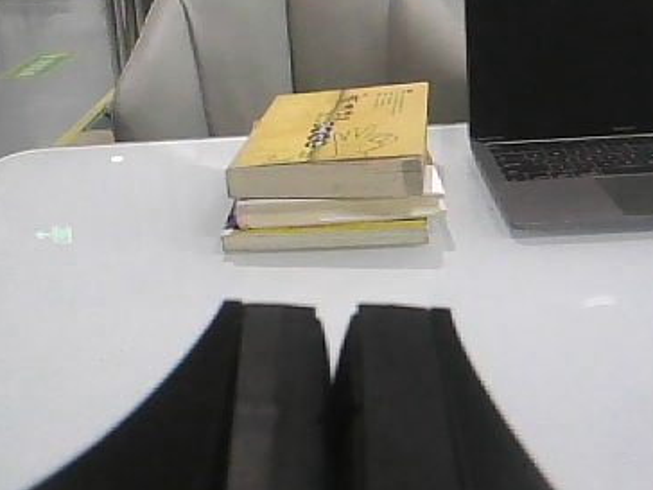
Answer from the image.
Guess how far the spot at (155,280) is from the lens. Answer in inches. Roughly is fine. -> 24 in.
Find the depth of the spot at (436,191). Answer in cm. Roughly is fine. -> 65 cm.
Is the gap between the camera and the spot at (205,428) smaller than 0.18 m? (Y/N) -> Y.
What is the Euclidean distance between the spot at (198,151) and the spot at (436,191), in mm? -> 328 mm.
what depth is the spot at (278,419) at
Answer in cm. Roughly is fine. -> 9 cm.
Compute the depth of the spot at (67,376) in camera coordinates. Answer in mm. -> 514 mm.
